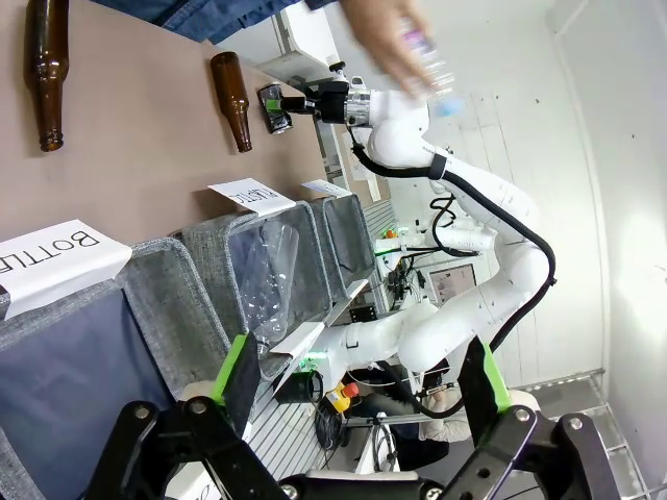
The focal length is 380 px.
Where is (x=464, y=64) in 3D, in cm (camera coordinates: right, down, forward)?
(106.3, -155.8, 268.1)

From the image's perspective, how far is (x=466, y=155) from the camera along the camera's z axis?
2.841m

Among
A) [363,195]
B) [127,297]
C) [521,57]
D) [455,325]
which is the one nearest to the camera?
[127,297]

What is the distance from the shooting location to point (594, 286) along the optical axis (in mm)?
2584

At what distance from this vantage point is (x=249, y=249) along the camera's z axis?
0.649 m

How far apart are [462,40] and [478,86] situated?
429mm

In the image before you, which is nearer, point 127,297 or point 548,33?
point 127,297

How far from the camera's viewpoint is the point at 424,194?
3.015m

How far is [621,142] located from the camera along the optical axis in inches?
77.26

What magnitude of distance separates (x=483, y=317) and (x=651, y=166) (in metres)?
1.935

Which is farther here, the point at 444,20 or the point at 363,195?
the point at 444,20

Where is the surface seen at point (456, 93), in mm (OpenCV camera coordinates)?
(999, -1315, 2762)

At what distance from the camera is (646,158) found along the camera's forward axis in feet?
5.631

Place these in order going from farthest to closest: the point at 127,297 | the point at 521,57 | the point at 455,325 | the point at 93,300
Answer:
the point at 521,57
the point at 455,325
the point at 127,297
the point at 93,300

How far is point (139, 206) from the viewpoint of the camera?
0.436 meters

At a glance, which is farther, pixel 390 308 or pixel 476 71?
pixel 476 71

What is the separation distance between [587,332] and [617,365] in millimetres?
415

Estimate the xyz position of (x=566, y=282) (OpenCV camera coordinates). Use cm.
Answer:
(190.5, 22.4, 268.7)

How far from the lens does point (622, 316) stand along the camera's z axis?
224.6cm

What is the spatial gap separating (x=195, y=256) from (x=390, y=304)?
191.4cm

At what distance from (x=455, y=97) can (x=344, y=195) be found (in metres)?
2.391

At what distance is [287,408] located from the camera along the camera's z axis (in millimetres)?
915

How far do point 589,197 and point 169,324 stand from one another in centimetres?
312.2
